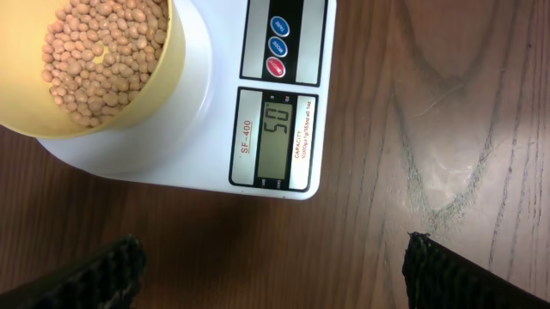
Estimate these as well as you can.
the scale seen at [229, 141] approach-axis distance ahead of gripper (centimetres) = 10.8
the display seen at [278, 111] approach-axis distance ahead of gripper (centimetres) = 11.9
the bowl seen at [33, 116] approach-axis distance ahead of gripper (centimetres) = 8.0
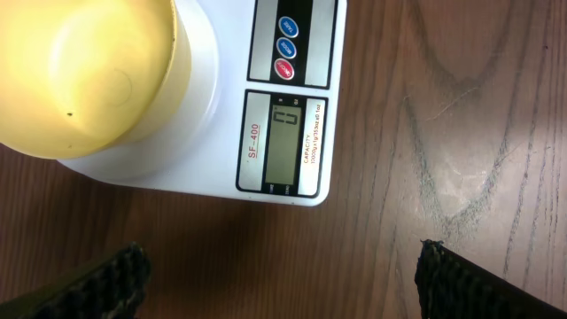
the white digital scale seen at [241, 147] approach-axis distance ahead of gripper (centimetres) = 10.5
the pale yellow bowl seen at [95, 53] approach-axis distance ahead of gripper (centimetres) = 12.4
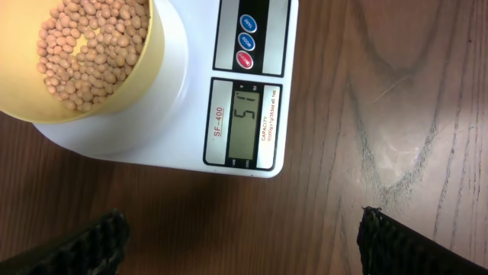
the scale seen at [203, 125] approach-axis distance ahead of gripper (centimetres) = 10.8
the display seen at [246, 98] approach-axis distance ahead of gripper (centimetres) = 11.9
